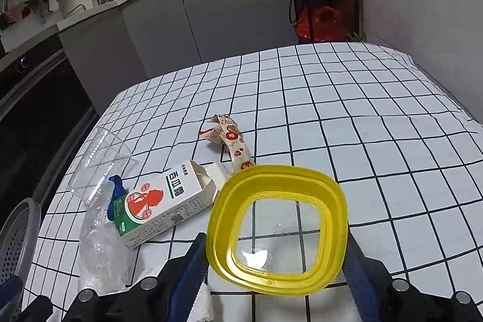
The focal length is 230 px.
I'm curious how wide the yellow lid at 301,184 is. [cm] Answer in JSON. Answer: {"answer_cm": 7}
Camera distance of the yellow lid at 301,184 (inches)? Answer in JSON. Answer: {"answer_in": 5}
